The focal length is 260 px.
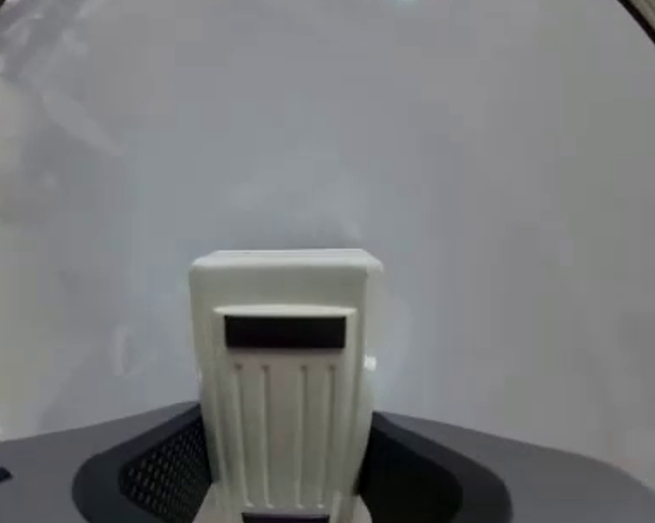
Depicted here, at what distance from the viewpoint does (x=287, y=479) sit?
0.242 feet

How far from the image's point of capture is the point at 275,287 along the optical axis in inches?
2.58

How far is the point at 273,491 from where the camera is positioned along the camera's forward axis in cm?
7.5

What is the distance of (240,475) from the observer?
72 millimetres

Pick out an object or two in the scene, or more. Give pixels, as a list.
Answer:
- whiteboard [474, 119]

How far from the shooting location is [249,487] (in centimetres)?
7.4
